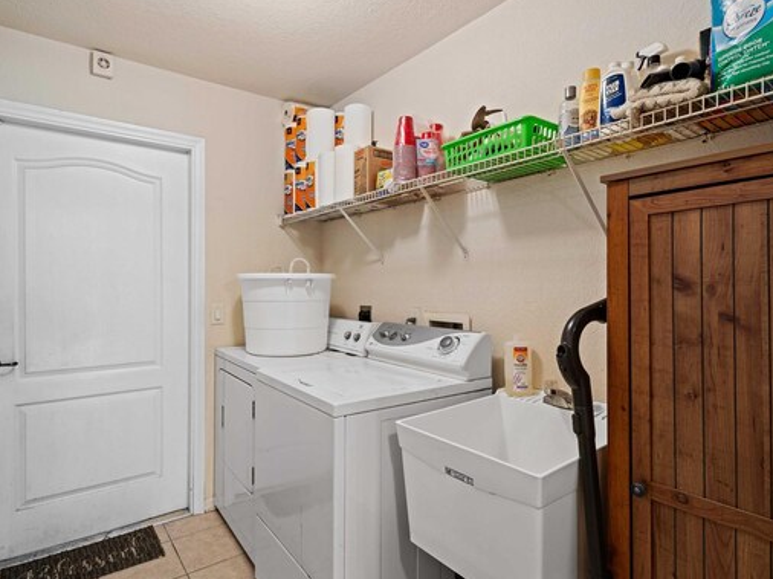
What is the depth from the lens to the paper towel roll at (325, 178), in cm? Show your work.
Edge pixels: (326, 151), (325, 206)
True size across the line of sight ≈ 28.2 cm
Size in the image = √((326 − 325)² + (206 − 151)²) = 55 px
Focal length ≈ 460 px
Distance from the camera = focal length × true size / size in the image = 460 × 28.2 / 55 = 235.9 cm
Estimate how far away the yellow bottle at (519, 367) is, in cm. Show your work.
Edge pixels: (518, 338), (519, 396)
True size across the line of sight ≈ 20.3 cm
Size in the image = √((519 − 518)² + (396 − 338)²) = 58 px
Distance from the camera = focal length × true size / size in the image = 460 × 20.3 / 58 = 161.0 cm
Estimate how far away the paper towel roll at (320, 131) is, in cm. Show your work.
Edge pixels: (317, 107), (315, 159)
True size across the line of sight ≈ 29.5 cm
Size in the image = √((317 − 315)² + (159 − 107)²) = 52 px
Distance from the camera = focal length × true size / size in the image = 460 × 29.5 / 52 = 261.0 cm
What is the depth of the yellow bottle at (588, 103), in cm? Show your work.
Edge pixels: (591, 67), (587, 131)
True size across the line of sight ≈ 18.5 cm
Size in the image = √((591 − 587)² + (131 − 67)²) = 64 px
Distance from the camera = focal length × true size / size in the image = 460 × 18.5 / 64 = 133.0 cm
